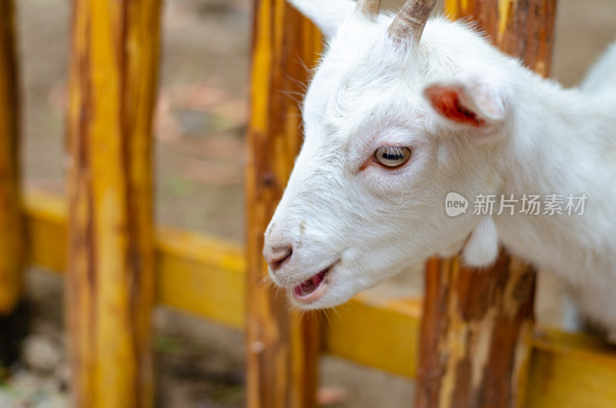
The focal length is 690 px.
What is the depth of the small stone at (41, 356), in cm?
341.4
